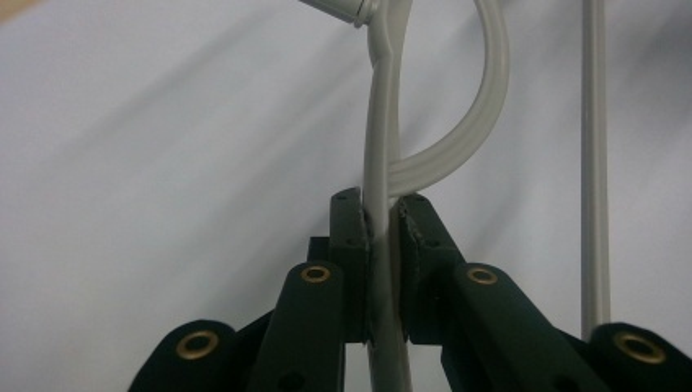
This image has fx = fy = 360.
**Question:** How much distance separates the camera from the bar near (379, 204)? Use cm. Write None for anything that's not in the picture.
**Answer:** approximately 10.1 centimetres

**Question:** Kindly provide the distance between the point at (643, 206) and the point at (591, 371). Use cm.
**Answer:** approximately 18.9 centimetres

